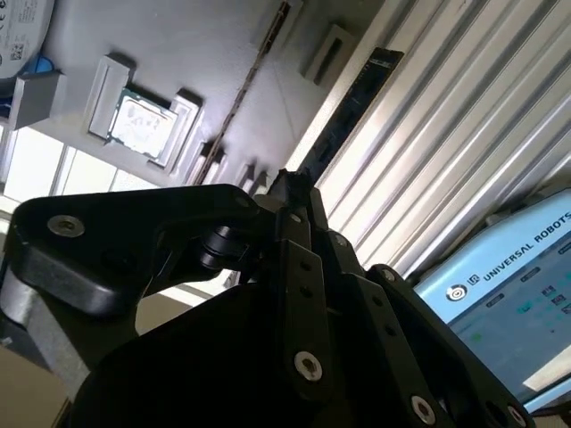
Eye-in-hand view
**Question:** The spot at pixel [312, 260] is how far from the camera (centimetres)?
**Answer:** Depth: 9.8 centimetres.

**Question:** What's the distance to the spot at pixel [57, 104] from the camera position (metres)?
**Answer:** Estimated at 0.236 metres.

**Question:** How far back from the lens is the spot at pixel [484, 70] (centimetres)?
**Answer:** Looks like 24.5 centimetres.

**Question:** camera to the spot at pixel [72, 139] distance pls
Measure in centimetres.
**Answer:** It's about 24.8 centimetres away.

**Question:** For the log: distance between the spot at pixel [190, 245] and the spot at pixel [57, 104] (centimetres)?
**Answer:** roughly 20.2 centimetres

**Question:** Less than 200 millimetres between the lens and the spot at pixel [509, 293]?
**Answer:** no

